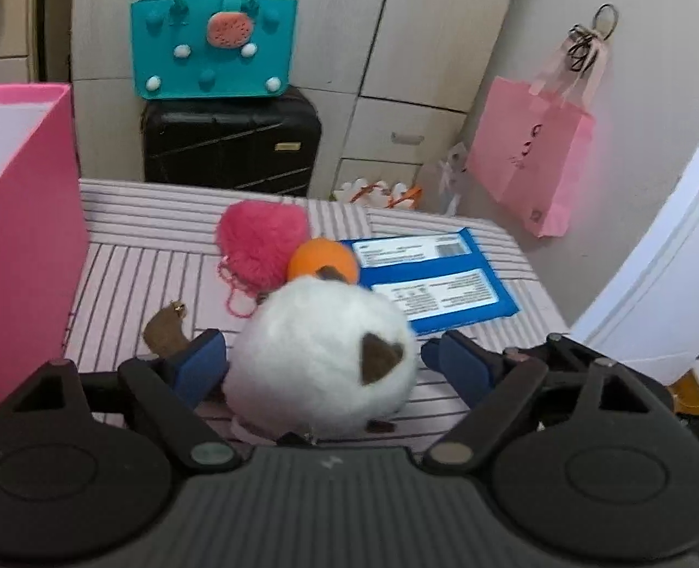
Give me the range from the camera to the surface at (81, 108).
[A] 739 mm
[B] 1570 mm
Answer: A
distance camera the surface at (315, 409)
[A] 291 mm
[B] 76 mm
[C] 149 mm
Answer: C
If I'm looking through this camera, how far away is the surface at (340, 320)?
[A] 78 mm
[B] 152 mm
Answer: B
